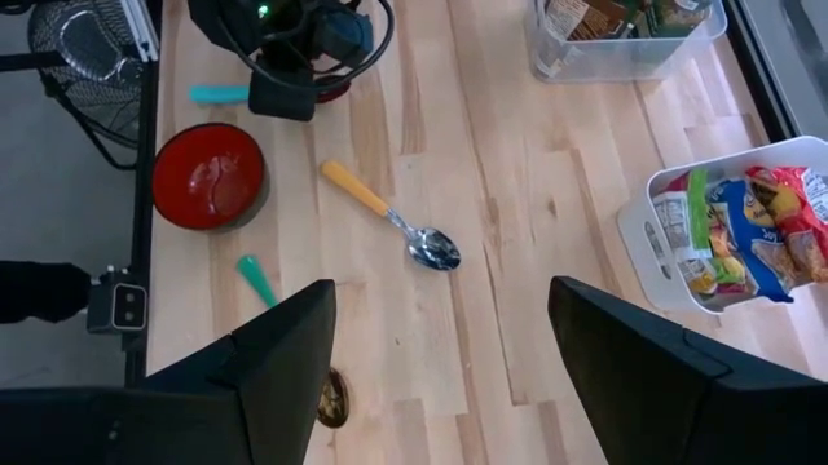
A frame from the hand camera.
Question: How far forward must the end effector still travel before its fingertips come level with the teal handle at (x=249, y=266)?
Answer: I'd say 312 millimetres.

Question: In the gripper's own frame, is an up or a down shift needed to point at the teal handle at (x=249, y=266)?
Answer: It's down.

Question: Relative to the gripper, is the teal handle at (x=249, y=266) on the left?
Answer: yes

